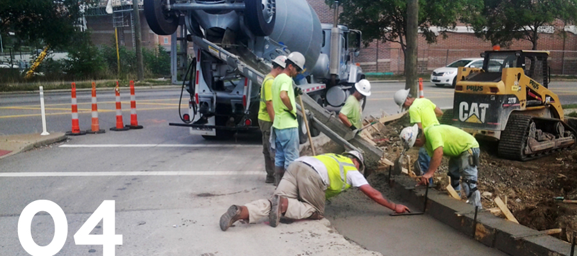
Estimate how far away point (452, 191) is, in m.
6.336
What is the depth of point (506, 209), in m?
5.645
